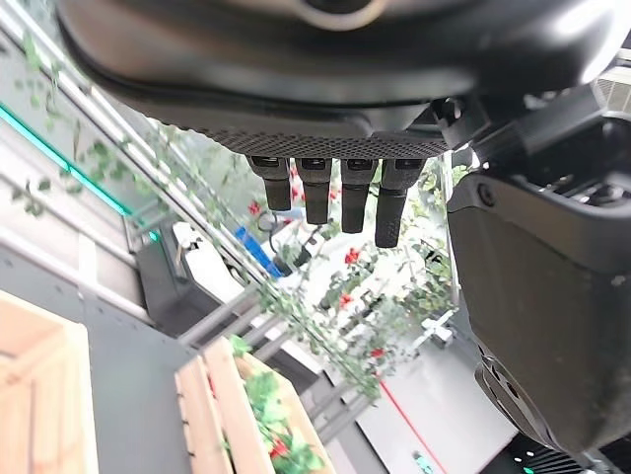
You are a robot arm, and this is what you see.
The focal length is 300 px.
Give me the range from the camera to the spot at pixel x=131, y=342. 67.0 centimetres
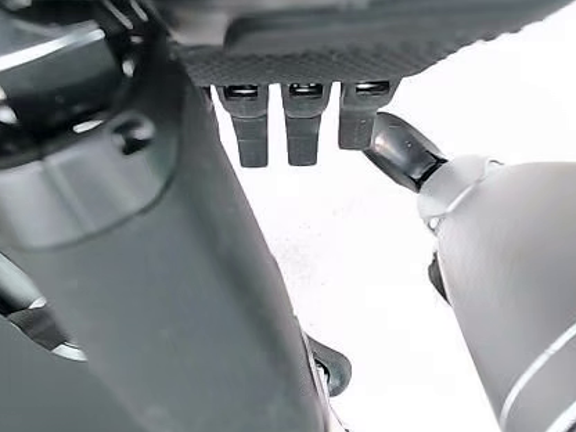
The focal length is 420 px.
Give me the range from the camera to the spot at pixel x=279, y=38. 6.0 centimetres
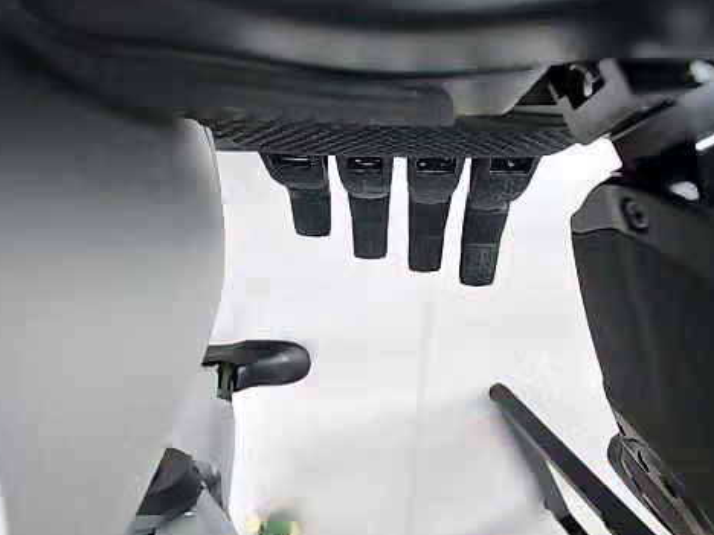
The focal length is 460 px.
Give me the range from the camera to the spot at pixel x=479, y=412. 70.8 centimetres
